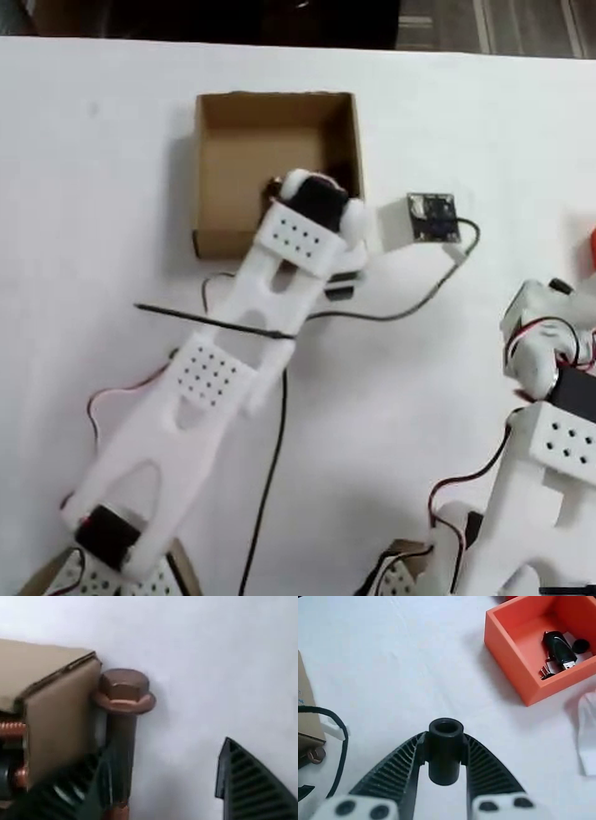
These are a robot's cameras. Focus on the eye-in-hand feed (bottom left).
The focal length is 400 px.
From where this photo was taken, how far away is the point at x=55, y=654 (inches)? ~5.4 in
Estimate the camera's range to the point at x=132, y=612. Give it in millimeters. ~138 mm
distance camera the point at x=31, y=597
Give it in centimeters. ~14.2 cm
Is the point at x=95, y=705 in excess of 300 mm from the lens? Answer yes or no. No
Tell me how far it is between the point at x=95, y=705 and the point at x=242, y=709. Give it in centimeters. ~5.1 cm
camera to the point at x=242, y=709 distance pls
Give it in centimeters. ~14.1 cm
